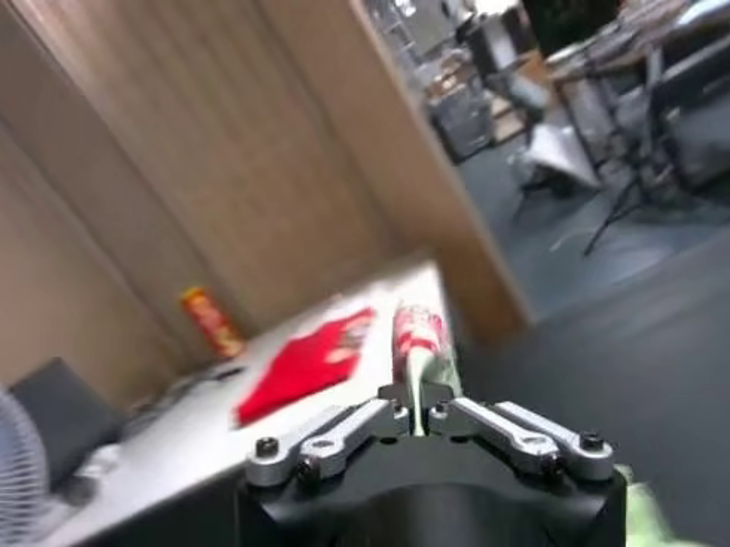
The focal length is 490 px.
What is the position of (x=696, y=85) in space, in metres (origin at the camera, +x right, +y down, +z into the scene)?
(2.382, -1.349, 3.343)

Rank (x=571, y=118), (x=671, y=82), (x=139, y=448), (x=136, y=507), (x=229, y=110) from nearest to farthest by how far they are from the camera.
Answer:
1. (x=136, y=507)
2. (x=139, y=448)
3. (x=229, y=110)
4. (x=571, y=118)
5. (x=671, y=82)

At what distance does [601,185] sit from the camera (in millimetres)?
2972

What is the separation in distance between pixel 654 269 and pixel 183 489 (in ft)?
2.482

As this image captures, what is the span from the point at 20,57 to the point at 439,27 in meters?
6.323

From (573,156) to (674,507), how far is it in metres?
3.111

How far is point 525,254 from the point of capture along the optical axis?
277.6cm

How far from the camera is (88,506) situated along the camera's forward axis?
95.9 cm

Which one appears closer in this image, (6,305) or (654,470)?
(654,470)

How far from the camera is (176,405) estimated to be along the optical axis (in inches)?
47.17

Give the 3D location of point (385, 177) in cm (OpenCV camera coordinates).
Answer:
(5.5, -24.5, 125.5)

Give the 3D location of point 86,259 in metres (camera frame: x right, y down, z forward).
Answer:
(-0.912, -0.046, 1.659)

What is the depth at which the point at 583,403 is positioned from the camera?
453mm

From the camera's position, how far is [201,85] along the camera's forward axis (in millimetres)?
1277

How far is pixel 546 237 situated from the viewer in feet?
9.231

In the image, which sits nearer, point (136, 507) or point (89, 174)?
point (136, 507)

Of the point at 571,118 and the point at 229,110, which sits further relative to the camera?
the point at 571,118

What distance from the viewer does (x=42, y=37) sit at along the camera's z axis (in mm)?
1188

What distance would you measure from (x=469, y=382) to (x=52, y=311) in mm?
1457

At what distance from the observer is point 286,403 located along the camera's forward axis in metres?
0.840

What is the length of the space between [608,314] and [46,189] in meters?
1.700

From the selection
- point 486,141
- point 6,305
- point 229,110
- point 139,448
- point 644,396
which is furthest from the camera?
point 486,141

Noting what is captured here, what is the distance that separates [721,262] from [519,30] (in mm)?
2601
